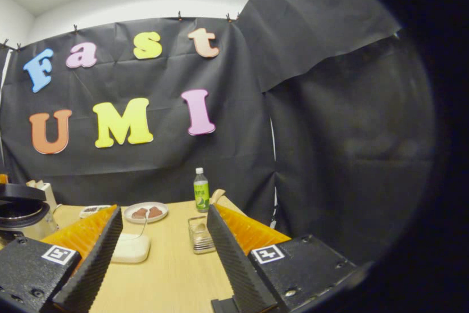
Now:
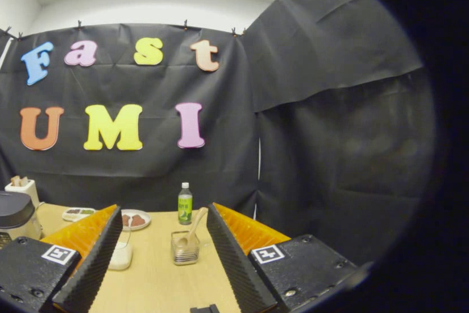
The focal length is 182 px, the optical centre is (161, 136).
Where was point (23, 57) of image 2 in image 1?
[25, 66]
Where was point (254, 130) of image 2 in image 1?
[264, 110]
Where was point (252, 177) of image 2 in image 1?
[268, 158]
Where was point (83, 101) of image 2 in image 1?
[89, 100]
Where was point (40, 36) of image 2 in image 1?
[38, 44]
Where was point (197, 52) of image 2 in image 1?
[195, 40]
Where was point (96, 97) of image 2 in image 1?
[101, 95]
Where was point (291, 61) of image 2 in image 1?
[288, 36]
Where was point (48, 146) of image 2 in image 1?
[60, 149]
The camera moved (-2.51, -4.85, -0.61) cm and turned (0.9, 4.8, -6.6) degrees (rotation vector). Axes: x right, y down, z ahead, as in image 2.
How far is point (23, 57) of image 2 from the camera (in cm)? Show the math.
In image 1: (25, 66)
Lens distortion: too large to triangulate
Estimated depth: about 94.2 cm
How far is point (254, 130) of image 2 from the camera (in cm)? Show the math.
In image 1: (264, 110)
Lens distortion: too large to triangulate
Estimated depth: about 108.6 cm
